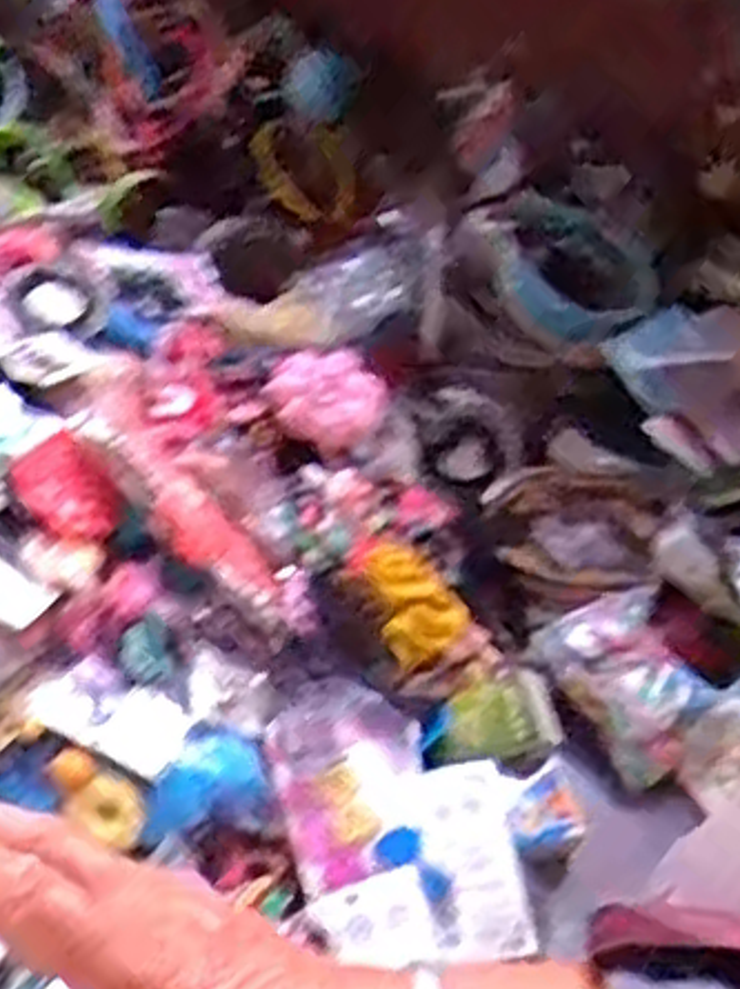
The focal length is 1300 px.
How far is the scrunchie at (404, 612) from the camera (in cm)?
96.8
